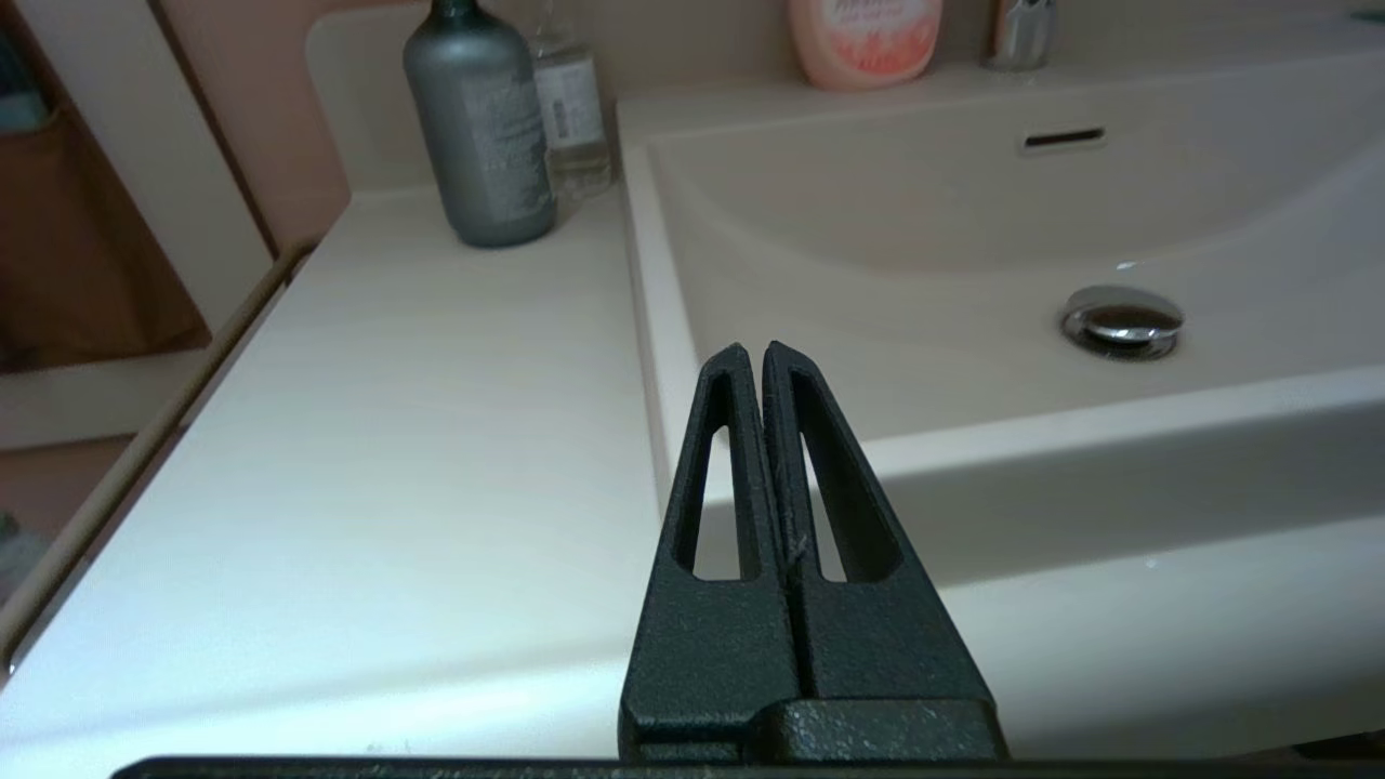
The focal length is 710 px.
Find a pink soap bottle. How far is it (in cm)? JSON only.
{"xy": [868, 39], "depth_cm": 48.7}
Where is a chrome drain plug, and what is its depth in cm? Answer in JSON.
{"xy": [1122, 322], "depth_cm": 43.8}
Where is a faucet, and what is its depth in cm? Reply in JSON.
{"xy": [1012, 57], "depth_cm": 51.7}
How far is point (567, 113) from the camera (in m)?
0.497
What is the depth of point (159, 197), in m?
0.562
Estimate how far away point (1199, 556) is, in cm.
23.2
